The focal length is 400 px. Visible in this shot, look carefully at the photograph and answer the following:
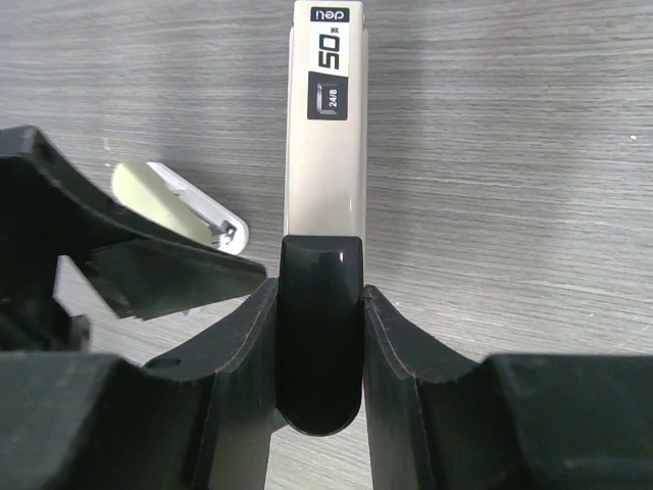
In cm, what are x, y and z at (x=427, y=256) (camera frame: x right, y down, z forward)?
(6.0, 0.7, 24.3)

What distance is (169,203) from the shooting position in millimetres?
259

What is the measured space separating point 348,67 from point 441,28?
114 millimetres

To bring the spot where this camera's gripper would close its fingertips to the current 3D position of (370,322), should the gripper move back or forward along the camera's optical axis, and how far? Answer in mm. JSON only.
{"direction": "back", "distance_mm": 41}

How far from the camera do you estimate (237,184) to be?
0.29 metres

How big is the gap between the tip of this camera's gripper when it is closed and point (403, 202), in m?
0.11

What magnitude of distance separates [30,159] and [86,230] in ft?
0.11

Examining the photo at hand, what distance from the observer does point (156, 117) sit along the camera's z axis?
309 millimetres

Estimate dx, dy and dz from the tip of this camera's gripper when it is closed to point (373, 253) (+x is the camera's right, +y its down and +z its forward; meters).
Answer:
(0.032, -0.012, 0.107)

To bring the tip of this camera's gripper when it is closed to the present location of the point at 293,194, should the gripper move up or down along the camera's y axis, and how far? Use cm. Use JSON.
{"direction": "up", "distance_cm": 3.4}

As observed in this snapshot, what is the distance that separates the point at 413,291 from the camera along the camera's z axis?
0.25 meters

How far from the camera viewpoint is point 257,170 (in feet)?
0.92

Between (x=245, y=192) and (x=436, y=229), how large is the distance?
137 millimetres

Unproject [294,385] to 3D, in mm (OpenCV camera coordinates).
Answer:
(-10, 43, 121)

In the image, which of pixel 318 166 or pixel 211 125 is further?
pixel 211 125

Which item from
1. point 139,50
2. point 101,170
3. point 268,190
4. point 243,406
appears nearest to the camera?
point 243,406

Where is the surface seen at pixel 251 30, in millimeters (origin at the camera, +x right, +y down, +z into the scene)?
(-51, -143, 264)

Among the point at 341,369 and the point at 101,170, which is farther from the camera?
the point at 101,170

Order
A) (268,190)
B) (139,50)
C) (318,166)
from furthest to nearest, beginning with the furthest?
(139,50), (268,190), (318,166)

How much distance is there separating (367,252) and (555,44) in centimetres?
15.0

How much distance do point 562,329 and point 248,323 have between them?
0.634 feet

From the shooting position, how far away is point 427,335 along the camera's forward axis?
94mm

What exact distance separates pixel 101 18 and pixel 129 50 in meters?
0.04

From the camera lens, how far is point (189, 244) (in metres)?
0.18

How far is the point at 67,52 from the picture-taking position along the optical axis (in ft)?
1.10

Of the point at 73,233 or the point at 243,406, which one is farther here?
the point at 73,233

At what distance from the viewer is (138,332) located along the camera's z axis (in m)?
0.36
